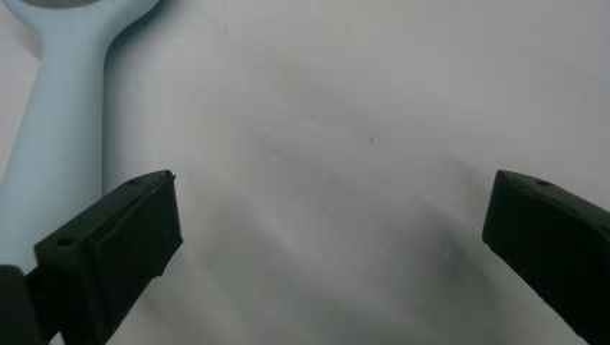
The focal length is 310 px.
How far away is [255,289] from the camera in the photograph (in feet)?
0.342

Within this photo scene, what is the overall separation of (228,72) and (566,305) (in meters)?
0.128

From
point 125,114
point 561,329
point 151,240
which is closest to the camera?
point 151,240

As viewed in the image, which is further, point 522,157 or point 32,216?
point 522,157

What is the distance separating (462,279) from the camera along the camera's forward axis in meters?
0.104

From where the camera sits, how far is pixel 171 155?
0.118 m

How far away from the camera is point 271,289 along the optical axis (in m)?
0.104

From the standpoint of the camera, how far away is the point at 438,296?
4.03 inches

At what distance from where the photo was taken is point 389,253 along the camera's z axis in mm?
106

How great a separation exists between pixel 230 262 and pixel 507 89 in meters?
0.125

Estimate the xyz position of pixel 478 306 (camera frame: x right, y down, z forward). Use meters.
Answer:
(0.057, 0.044, 0.101)

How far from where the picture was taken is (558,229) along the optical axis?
67 mm

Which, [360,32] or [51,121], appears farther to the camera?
[360,32]

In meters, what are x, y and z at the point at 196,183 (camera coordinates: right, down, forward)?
(-0.039, 0.004, 0.114)

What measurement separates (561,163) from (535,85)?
0.033 meters

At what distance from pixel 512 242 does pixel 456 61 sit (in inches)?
3.20

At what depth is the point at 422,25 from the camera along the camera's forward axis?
13.4 centimetres
